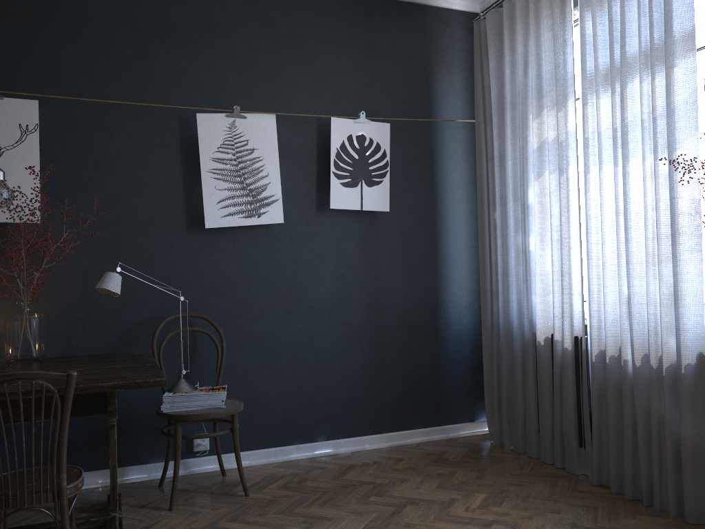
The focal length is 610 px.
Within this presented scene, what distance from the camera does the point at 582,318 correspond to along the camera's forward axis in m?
3.18

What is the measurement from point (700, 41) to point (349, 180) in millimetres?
1978

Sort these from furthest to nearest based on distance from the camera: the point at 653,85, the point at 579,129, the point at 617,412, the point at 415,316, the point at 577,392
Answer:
1. the point at 415,316
2. the point at 579,129
3. the point at 577,392
4. the point at 617,412
5. the point at 653,85

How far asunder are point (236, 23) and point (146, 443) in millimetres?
2514

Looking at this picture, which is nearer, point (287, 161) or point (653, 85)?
point (653, 85)

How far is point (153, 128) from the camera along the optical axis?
349 cm

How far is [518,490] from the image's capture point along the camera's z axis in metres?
3.06

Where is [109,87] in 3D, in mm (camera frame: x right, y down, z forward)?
(-1358, -1044, 3408)

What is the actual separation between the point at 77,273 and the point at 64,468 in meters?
1.56

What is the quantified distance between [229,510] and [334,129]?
2254 millimetres

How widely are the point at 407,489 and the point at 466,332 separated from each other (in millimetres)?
1397

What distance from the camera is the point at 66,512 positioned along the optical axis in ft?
6.65

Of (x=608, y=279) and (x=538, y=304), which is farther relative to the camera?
(x=538, y=304)

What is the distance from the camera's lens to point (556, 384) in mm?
3391

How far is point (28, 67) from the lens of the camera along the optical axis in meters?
3.26

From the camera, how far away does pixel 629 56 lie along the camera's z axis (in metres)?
2.86

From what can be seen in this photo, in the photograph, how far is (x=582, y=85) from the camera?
122 inches

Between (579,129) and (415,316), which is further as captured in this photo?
(415,316)

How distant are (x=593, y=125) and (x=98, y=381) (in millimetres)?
2575

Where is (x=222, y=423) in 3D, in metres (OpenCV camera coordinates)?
(-0.76, 0.88, 3.59)

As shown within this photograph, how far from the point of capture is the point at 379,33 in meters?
4.03

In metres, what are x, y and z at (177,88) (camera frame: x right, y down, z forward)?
(-1.01, -1.08, 3.55)

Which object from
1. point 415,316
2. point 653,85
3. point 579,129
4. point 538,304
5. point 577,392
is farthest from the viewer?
point 415,316
